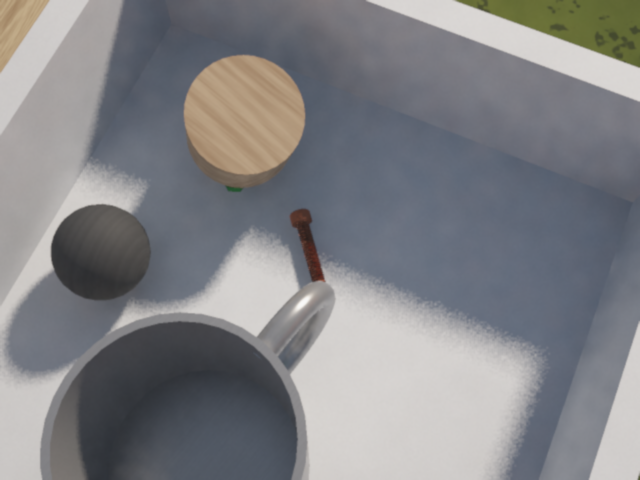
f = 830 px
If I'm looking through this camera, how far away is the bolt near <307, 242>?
35.8 cm
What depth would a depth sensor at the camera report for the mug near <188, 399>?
33.7 cm
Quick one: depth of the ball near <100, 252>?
32.3 cm
